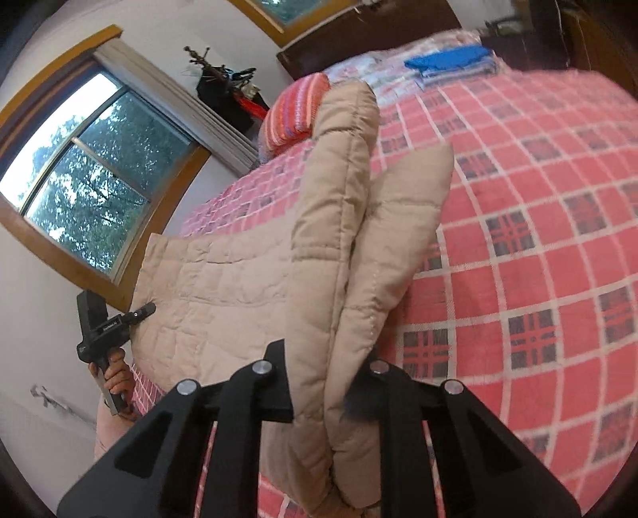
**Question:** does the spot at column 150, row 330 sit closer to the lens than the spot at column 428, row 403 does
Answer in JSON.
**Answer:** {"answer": false}

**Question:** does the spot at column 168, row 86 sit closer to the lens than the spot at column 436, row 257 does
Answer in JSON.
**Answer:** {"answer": false}

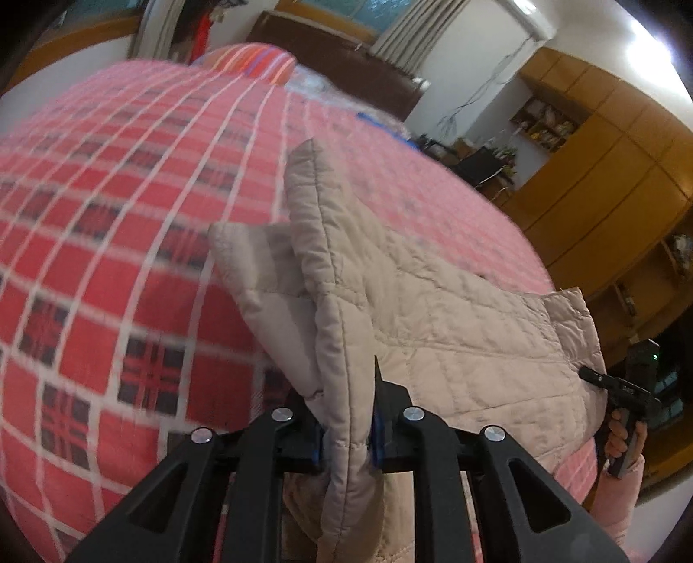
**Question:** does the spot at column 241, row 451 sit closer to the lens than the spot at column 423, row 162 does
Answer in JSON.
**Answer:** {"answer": true}

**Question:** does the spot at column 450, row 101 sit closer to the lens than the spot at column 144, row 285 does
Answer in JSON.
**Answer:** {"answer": false}

